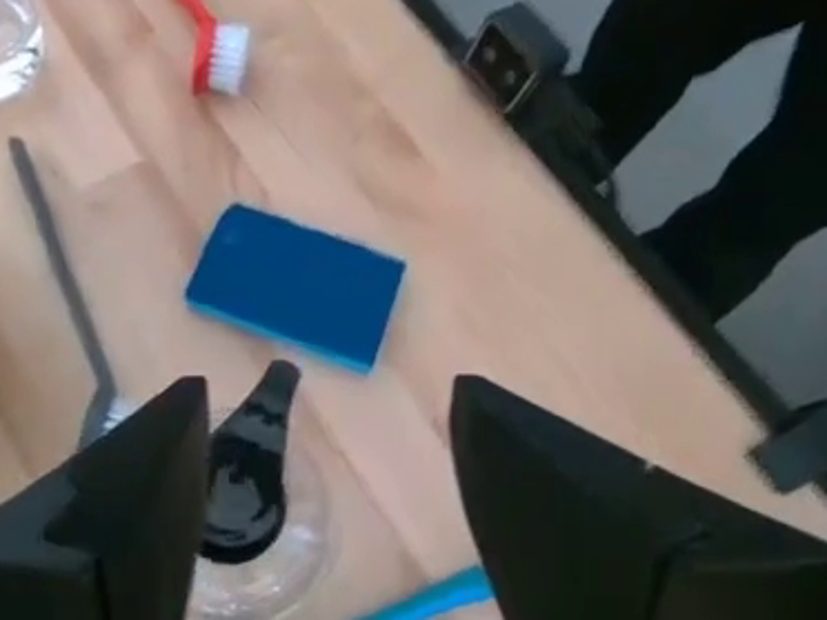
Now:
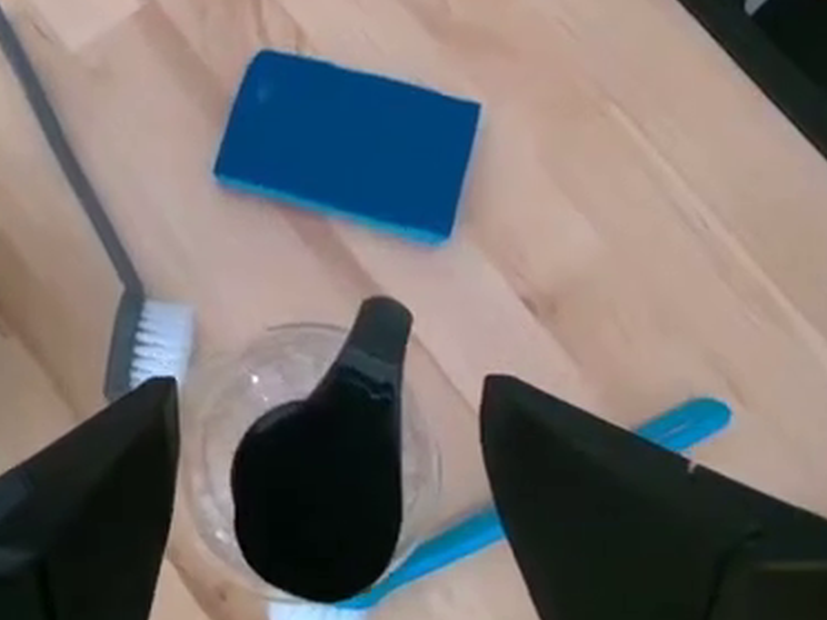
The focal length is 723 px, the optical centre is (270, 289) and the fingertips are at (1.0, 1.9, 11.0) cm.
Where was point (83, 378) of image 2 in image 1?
[50, 459]
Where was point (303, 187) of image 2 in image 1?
[257, 315]
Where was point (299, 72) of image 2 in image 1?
[261, 224]
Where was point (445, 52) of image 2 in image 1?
[380, 218]
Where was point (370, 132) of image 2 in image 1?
[314, 276]
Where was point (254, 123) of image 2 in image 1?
[222, 260]
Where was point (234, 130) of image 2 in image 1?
[205, 264]
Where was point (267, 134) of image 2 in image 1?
[232, 270]
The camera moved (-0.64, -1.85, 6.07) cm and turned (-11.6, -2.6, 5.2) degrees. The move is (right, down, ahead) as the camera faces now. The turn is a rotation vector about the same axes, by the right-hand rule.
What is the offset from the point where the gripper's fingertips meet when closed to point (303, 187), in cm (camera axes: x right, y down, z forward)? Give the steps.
Match in image 1: (257, 315)
Lens distortion: small
Corrected for the turn = (257, 315) rotated by (11.6, 2.6, -5.2) degrees = (286, 167)
Disparity in y = 167 - 187 = -20 px
Pixels from centre = 167 - 289 = -122 px
Depth = (focal length * move down - pixels from centre * move ahead) / disparity = (723 * (-1.85) - (-122) * 6.07) / (-20) = (-1337.55 - (-740.54)) / (-20) = -597.01 / (-20) = 29.9 cm
Right of the camera = (x - centre x) * depth / focal length = (303 - 270) * 29.9 / 723 = 1.4 cm
Down from the camera = (y - centre y) * depth / focal length = (187 - 289) * 29.9 / 723 = -4.2 cm
From the fingertips = (right, down, depth) - fingertips = (1.4, -4.2, 29.9) - (1.0, 1.9, 11.0) = (0.4, -6.1, 18.9) cm
Between the fingers? no
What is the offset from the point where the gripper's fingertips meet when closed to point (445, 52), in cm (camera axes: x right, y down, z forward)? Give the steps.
Match in image 1: (380, 218)
Lens distortion: small
Corrected for the turn = (380, 218) rotated by (11.6, 2.6, -5.2) degrees = (405, 52)
Disparity in x = 405 - 445 = -40 px
Pixels from centre = 405 - 270 = 135 px
Depth = (focal length * move right - pixels from centre * move ahead) / disparity = (723 * (-0.64) - 135 * 6.07) / (-40) = (-462.72 - 819.45) / (-40) = -1282.17 / (-40) = 32.1 cm
Right of the camera = (x - centre x) * depth / focal length = (445 - 270) * 32.1 / 723 = 7.8 cm
Down from the camera = (y - centre y) * depth / focal length = (52 - 289) * 32.1 / 723 = -10.5 cm
From the fingertips = (right, down, depth) - fingertips = (7.8, -10.5, 32.1) - (1.0, 1.9, 11.0) = (6.8, -12.4, 21.1) cm
Between the fingers? no
